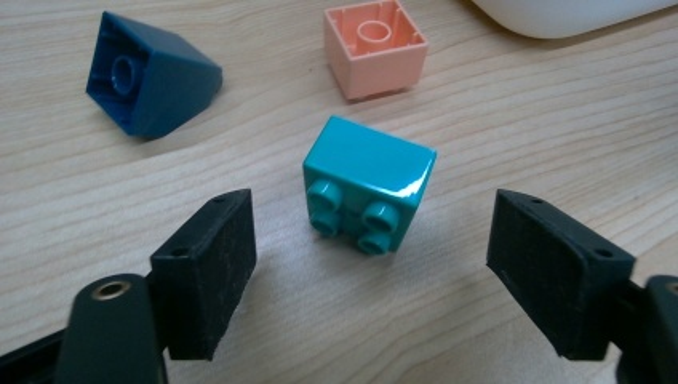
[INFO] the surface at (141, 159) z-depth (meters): 0.128
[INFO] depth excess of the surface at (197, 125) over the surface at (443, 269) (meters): 0.026
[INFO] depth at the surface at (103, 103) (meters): 0.129
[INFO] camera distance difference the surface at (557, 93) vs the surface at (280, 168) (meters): 0.024
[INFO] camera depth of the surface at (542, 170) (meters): 0.131
